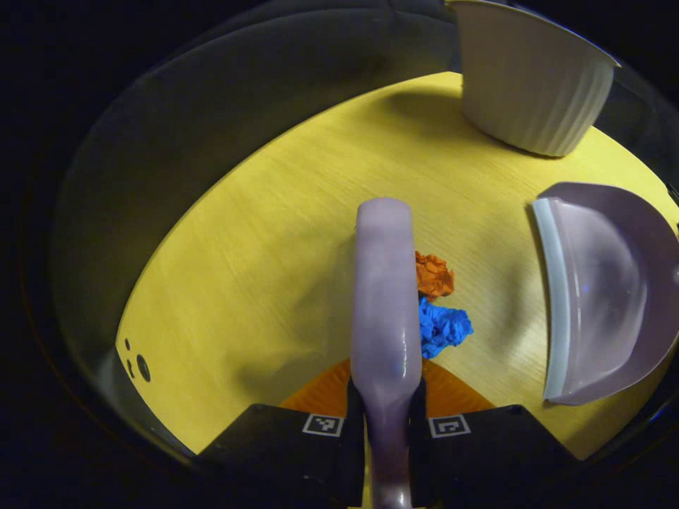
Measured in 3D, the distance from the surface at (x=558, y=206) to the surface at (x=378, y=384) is 234 millimeters.
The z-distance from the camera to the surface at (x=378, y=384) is 91 millimeters.
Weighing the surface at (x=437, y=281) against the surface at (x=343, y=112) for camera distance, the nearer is the surface at (x=437, y=281).
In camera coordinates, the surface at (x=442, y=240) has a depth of 165 millimeters.
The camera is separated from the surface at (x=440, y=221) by 172 millimeters.
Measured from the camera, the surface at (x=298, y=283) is 185 millimeters away.
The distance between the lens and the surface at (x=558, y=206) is 136 millimeters.
